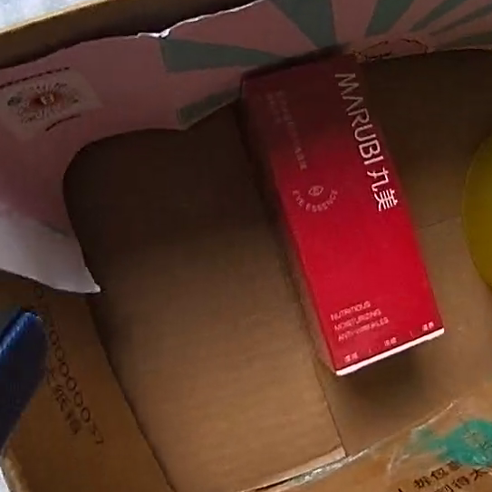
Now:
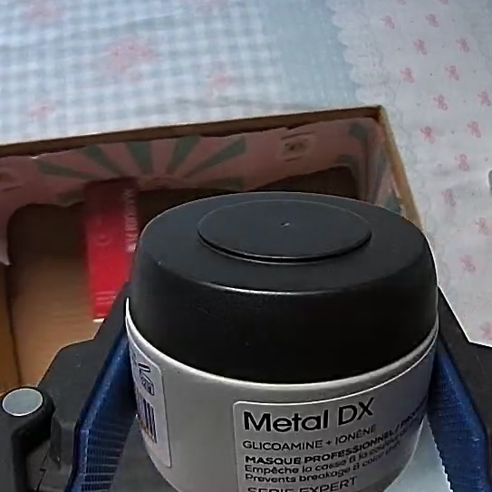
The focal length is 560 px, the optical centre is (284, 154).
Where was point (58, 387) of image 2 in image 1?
on the gripper
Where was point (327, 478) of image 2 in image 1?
moved
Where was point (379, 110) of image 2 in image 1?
out of view
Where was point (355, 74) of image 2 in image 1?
out of view
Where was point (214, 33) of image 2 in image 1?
out of view
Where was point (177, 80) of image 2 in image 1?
out of view
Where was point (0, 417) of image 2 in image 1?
on the gripper
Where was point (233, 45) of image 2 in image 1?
out of view
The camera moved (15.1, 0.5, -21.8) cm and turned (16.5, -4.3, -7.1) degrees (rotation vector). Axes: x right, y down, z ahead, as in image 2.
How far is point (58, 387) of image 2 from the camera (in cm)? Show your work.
Match in image 1: it moves with the camera, so can't triangulate
Depth by eye ≈ 7.8 cm
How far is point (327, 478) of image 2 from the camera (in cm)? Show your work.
Match in image 1: it moved, so can't triangulate
Depth by eye ≈ 7.6 cm
